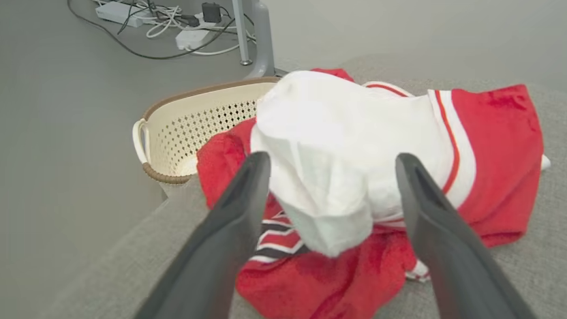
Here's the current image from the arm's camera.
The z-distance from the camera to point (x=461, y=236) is 6.9 cm.
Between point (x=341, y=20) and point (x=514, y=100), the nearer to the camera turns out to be point (x=514, y=100).
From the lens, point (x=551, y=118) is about 24.9 cm away.
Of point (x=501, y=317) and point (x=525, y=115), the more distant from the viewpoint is point (x=525, y=115).
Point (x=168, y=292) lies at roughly 6.8 cm from the camera.
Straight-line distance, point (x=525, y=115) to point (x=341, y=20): 59.9 cm.
